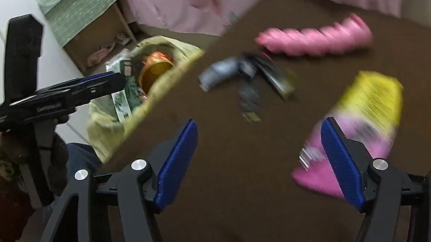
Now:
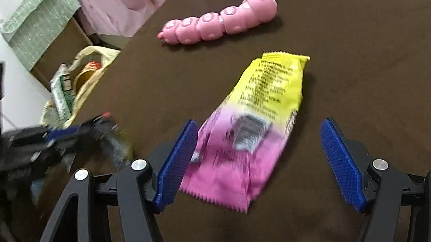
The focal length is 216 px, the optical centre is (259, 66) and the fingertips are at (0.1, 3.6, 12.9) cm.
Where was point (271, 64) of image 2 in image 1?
[380, 86]
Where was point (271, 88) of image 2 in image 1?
[381, 106]
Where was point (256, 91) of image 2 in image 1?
[371, 107]
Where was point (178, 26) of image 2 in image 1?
[284, 37]
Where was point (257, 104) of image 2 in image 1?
[373, 117]
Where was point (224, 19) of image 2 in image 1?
[328, 39]
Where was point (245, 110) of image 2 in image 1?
[365, 121]
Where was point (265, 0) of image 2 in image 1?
[362, 29]
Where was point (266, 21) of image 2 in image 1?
[362, 47]
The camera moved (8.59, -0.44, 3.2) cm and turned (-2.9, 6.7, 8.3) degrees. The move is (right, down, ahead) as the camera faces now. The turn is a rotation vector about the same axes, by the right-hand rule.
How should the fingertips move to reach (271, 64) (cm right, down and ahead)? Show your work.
In image 1: (380, 86)
Lens distortion: too large to triangulate
Estimated depth ≈ 16.6 cm
Right of the camera = (x − centre x) × depth / focal length = (271 − 259) × 16.6 / 216 = 0.9 cm
Down from the camera = (y − centre y) × depth / focal length = (64 − 66) × 16.6 / 216 = -0.2 cm
From the fingertips = (right, down, depth) − fingertips = (0.9, -0.2, 16.6) − (0.1, 3.6, 12.9) = (0.8, -3.8, 3.7) cm
Between the fingers? no
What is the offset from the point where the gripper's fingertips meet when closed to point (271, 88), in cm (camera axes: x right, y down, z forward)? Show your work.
In image 1: (381, 106)
Lens distortion: too large to triangulate
Estimated depth ≈ 15.5 cm
Right of the camera = (x − centre x) × depth / focal length = (271 − 259) × 15.5 / 216 = 0.9 cm
Down from the camera = (y − centre y) × depth / focal length = (88 − 66) × 15.5 / 216 = 1.6 cm
From the fingertips = (right, down, depth) − fingertips = (0.9, 1.6, 15.5) − (0.1, 3.6, 12.9) = (0.8, -2.0, 2.6) cm
Between the fingers? no
